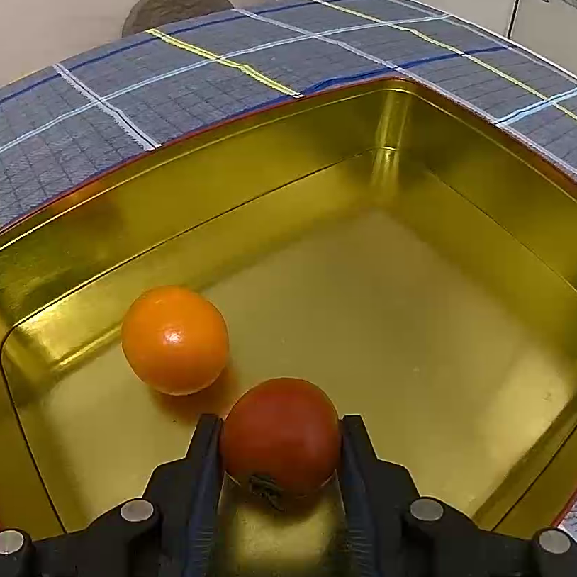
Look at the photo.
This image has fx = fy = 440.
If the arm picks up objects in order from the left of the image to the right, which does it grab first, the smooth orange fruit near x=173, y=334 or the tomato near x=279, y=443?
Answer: the smooth orange fruit
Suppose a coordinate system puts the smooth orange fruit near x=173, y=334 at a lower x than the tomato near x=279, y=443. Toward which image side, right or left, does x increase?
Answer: right
